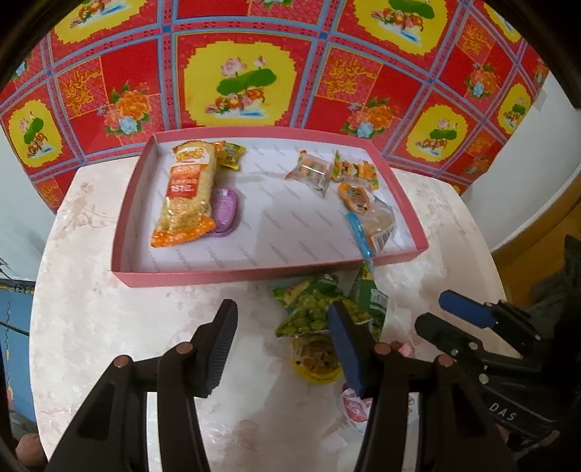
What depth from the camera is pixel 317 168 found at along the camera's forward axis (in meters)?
0.222

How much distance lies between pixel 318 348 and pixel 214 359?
84mm

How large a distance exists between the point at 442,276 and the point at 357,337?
0.686 feet

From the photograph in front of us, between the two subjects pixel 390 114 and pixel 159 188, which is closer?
pixel 159 188

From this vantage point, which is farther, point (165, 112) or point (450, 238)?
point (450, 238)

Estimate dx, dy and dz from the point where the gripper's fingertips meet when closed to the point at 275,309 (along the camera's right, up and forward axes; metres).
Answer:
(-0.004, -0.013, 0.036)

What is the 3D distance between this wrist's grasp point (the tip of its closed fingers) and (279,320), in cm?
3.8

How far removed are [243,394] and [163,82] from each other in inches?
11.30

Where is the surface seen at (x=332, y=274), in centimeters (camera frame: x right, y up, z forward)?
(4.5, -2.4, 19.2)

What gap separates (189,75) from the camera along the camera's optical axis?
157mm

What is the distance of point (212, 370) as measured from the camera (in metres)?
0.072

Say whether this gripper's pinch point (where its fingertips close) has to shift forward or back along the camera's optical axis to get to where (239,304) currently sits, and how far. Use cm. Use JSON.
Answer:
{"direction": "forward", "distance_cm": 3.3}

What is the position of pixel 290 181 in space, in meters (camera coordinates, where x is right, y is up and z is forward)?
(0.010, 0.072, 0.234)

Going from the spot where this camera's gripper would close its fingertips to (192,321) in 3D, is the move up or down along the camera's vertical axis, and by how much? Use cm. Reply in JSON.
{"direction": "down", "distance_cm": 2.0}

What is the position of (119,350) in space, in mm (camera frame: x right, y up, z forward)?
(-124, -79, 123)

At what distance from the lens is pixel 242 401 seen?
12.8cm

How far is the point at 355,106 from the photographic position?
218 millimetres

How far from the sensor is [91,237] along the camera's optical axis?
0.160m

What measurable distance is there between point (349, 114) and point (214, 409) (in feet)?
1.062

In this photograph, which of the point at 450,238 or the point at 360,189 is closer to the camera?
the point at 360,189

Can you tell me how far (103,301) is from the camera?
0.137 m

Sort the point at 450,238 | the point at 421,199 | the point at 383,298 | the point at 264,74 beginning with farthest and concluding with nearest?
the point at 421,199
the point at 450,238
the point at 264,74
the point at 383,298

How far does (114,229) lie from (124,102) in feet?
0.461

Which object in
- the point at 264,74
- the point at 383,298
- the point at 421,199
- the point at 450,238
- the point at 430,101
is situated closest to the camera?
the point at 383,298

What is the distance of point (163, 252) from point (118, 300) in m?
0.057

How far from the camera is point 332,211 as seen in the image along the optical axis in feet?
0.735

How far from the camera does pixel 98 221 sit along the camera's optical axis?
0.169 metres
